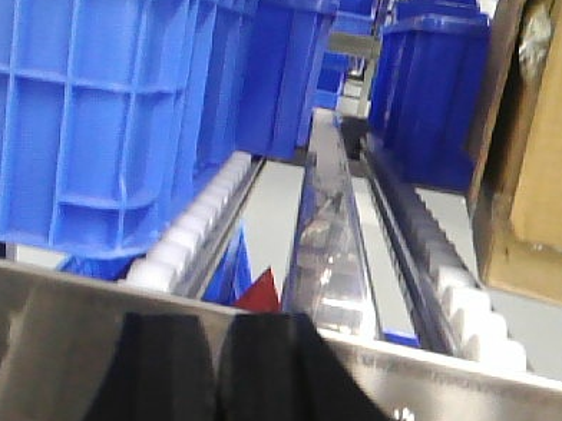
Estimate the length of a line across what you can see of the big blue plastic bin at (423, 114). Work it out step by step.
Real size ≈ 17.4 cm
Edges: (415, 182), (436, 15)
Size in the image = √((436 - 415)² + (182 - 15)²) = 168 px
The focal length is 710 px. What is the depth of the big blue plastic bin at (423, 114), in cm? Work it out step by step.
Distance = focal length · real size / size in the image = 710 · 17.4 / 168 = 73.5 cm
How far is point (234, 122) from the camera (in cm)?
69.3
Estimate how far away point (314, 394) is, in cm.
9.0
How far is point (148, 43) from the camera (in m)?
0.324
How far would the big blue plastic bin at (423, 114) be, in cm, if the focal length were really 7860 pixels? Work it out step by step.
Distance = focal length · real size / size in the image = 7860 · 17.4 / 168 = 814.1 cm
